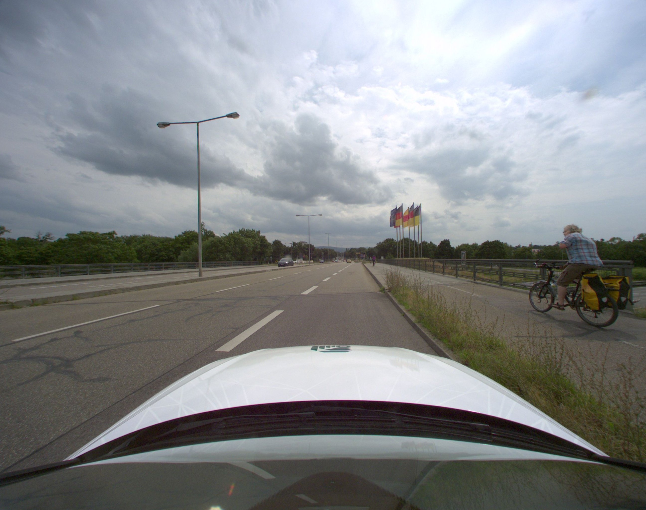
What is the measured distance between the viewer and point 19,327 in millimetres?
5088

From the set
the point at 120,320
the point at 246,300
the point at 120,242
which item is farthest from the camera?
the point at 120,242

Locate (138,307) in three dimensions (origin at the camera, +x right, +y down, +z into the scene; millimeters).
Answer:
(-5614, 1577, 7179)

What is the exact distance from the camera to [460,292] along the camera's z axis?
343 inches

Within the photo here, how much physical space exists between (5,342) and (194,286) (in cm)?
825

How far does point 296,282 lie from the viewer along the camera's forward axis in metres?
14.7

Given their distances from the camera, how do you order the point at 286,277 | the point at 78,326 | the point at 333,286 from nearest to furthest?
the point at 78,326 < the point at 333,286 < the point at 286,277

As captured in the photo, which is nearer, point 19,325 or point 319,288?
point 19,325

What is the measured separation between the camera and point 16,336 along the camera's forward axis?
15.0 feet

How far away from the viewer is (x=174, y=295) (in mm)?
9386

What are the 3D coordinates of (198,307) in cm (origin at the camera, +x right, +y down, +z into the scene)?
(-389, 160, 727)

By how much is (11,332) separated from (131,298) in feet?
13.5

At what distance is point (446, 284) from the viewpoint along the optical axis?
11.3 metres

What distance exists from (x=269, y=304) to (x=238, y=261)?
5083cm

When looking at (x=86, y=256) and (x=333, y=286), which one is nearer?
(x=333, y=286)

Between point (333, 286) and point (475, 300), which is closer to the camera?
point (475, 300)

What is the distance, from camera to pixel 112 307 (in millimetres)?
7172

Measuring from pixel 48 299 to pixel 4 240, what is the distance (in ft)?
344

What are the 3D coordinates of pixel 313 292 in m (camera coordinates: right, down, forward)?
(-0.61, 1.65, 10.47)

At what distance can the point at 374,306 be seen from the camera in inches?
293

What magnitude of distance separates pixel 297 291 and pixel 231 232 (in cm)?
5063

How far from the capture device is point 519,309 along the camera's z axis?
582 centimetres

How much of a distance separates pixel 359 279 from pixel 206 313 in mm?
12055
